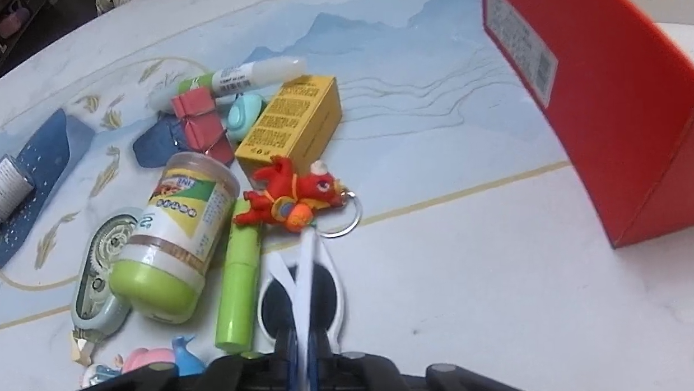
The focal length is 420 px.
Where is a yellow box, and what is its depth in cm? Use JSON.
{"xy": [297, 125], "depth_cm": 22.4}
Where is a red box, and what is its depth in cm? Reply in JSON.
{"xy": [624, 19], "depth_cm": 11.5}
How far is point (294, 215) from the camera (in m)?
0.212
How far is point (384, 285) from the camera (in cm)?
19.8
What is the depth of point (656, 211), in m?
0.144
